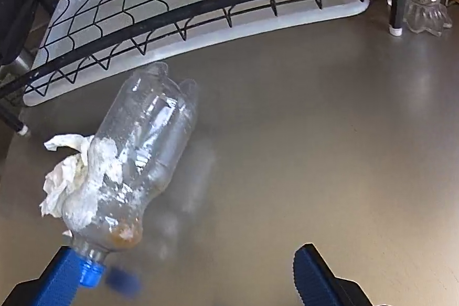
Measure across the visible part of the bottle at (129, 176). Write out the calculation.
True size ≈ 5.3 cm
Edges: (88, 156), (160, 192)
Size in pixels = √((160 - 88)² + (192 - 156)²) = 80 px
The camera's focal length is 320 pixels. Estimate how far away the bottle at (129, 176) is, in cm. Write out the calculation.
Depth = focal length × true size / size in pixels = 320 × 5.3 / 80 = 21.2 cm
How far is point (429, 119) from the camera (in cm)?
17.9
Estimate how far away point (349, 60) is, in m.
0.224
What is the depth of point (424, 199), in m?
0.161
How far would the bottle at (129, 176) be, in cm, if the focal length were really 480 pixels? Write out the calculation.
Depth = focal length × true size / size in pixels = 480 × 5.3 / 80 = 31.8 cm
